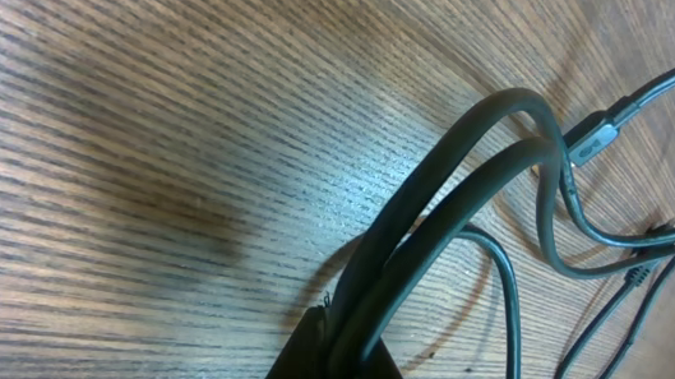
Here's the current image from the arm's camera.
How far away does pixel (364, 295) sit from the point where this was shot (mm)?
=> 77 millimetres from the camera.
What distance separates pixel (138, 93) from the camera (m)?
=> Pixel (138, 93) sits about 0.078 metres away.
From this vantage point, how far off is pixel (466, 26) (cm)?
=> I'd estimate 11.6 centimetres.
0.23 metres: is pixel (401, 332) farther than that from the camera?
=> no
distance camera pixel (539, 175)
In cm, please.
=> Looks like 16.1 centimetres.
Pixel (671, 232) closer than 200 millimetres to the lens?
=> no
